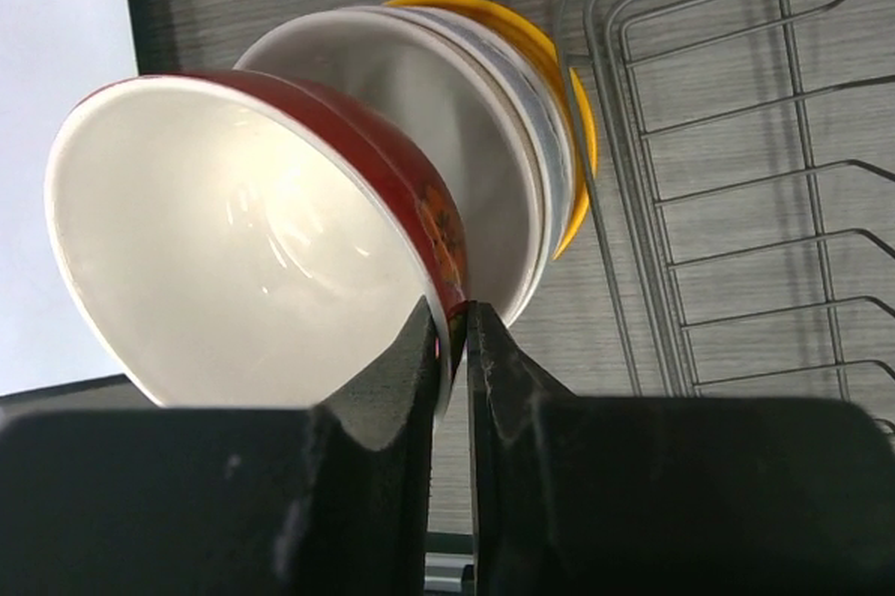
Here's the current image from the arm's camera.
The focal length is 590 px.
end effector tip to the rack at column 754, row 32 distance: 187 millimetres
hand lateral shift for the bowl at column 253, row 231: left: 62 millimetres
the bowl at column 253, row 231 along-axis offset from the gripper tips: 35 millimetres
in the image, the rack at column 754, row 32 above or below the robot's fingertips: above
